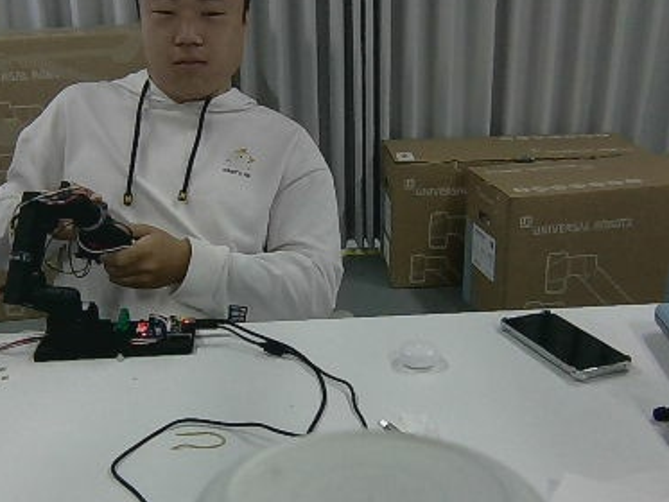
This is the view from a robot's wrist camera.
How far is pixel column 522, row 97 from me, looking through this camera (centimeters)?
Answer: 334.3 centimeters
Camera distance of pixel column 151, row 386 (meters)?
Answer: 0.957 meters
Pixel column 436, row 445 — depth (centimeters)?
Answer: 13.9 centimeters
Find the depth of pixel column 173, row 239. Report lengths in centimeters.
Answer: 125.7 centimeters
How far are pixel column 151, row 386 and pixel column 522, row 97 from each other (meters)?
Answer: 2.680 meters
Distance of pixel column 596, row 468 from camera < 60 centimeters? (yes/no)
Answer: no
